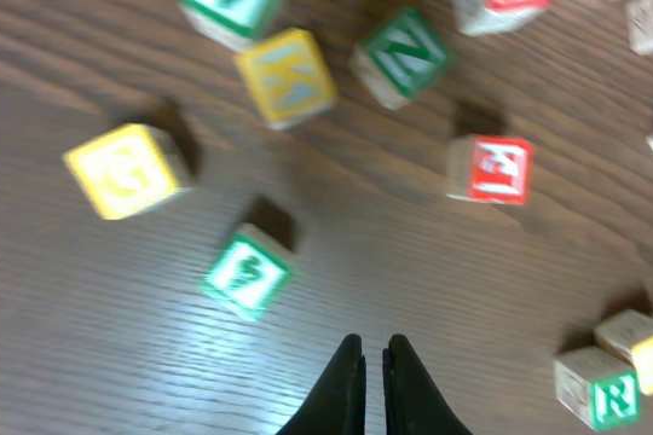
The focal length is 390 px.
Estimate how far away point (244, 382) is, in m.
0.203
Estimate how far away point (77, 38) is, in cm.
17.3
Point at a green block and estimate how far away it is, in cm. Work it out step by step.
Position in the image: (405, 48)
Edges: (384, 24), (432, 80)
Size in the image = sqrt((432 - 384)**2 + (80 - 24)**2) = 74 px
Physical size ~ 3.1 cm
Depth = focal length * physical size / size in the image = 390 * 3.1 / 74 = 16.3 cm
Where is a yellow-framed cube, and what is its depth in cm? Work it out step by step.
Position in the image: (128, 168)
Edges: (85, 191), (176, 146)
Size in the image = sqrt((176 - 85)**2 + (191 - 146)**2) = 102 px
Physical size ~ 4.1 cm
Depth = focal length * physical size / size in the image = 390 * 4.1 / 102 = 15.7 cm
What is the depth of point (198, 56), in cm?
18.3
